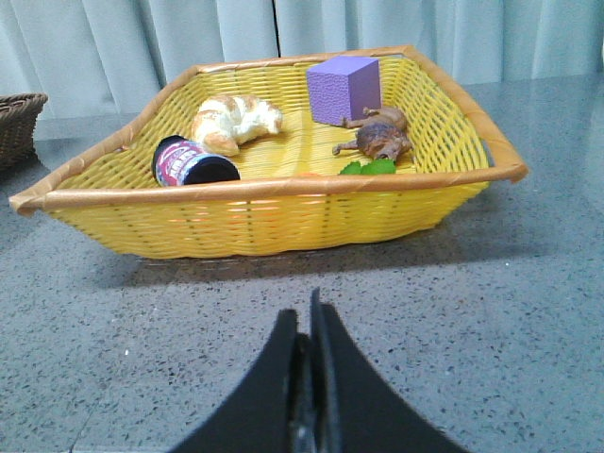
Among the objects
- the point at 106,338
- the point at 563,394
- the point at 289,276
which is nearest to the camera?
the point at 563,394

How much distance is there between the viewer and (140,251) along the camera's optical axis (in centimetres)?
30.2

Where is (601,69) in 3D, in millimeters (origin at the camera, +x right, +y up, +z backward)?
(444, 214, -687)

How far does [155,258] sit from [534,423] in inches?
9.10

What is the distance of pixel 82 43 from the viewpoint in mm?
737

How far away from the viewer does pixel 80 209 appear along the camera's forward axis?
26.6cm

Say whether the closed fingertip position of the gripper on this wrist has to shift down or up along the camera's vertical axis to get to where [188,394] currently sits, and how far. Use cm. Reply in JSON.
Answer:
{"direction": "down", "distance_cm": 5.0}

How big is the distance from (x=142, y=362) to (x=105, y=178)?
164 mm

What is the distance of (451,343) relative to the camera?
224mm

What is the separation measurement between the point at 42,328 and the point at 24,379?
4.1 centimetres

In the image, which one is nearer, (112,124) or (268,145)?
(268,145)

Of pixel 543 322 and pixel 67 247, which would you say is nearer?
pixel 543 322

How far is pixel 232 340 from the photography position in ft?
0.80

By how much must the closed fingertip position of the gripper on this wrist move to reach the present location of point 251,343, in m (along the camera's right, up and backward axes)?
(-0.027, -0.034, -0.123)

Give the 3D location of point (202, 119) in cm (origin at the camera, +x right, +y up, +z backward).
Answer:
(-9.9, 9.8, -47.6)

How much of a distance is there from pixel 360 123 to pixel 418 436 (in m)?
0.41

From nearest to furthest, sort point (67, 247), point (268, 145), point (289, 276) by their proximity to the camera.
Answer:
point (289, 276) < point (67, 247) < point (268, 145)

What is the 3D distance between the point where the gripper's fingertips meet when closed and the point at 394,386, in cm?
10.6

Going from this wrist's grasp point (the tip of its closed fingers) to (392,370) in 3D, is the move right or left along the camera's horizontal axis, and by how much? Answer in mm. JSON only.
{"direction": "right", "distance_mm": 40}

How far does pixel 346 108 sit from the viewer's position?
19.88 inches

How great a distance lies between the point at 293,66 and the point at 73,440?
1.589ft

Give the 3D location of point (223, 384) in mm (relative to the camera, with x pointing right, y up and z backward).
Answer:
(-35, -79, -217)

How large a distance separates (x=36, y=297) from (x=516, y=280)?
293mm

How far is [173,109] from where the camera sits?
0.51 meters

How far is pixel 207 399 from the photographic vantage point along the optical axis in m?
0.21

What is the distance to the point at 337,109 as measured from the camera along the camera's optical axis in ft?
1.70

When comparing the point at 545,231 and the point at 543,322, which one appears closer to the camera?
the point at 543,322
